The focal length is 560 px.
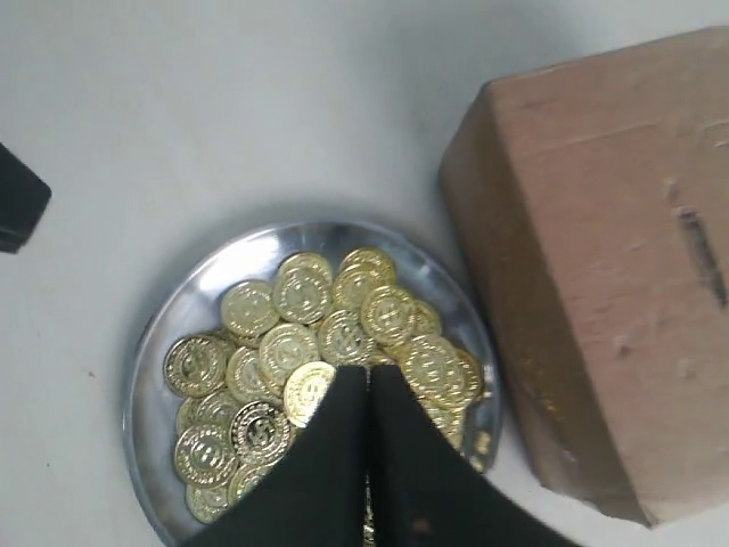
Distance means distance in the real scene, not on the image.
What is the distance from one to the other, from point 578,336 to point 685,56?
0.469ft

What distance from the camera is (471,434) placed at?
306mm

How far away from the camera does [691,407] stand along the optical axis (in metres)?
0.222

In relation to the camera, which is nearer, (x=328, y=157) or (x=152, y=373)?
(x=152, y=373)

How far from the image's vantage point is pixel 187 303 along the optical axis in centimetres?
31.9

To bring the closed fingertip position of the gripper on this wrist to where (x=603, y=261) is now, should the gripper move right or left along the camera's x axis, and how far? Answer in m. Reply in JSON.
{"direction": "right", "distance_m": 0.099}

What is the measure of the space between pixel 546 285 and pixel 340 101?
0.636ft

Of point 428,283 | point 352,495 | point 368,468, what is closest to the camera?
point 352,495

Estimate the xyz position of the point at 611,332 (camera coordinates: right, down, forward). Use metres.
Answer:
(0.101, 0.032, 0.229)

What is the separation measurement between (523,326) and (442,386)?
0.205ft

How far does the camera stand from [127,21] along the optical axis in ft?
1.235

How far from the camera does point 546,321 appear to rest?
0.247 m

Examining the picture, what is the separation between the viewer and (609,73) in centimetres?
25.7

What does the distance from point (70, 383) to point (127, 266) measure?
7.2 cm

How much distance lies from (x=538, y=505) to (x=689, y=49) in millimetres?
243

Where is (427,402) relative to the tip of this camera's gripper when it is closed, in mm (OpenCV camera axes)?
(34, 48, 187)

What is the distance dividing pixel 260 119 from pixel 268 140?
1.6cm

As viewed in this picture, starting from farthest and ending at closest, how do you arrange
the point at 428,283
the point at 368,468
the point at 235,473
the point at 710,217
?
1. the point at 428,283
2. the point at 235,473
3. the point at 710,217
4. the point at 368,468

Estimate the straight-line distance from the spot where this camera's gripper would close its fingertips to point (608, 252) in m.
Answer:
0.159

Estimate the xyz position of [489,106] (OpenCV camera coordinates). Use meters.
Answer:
(0.057, -0.065, 0.252)

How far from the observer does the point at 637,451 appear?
0.713 ft

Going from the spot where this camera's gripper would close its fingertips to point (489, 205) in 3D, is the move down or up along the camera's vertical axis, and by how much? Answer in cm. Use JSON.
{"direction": "up", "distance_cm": 5.6}

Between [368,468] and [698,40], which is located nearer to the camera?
[368,468]

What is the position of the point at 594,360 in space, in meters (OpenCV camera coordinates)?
(0.092, 0.043, 0.225)

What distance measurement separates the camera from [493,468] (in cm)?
31.4

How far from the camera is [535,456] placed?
0.992 feet

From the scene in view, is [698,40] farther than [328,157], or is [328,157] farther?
[328,157]
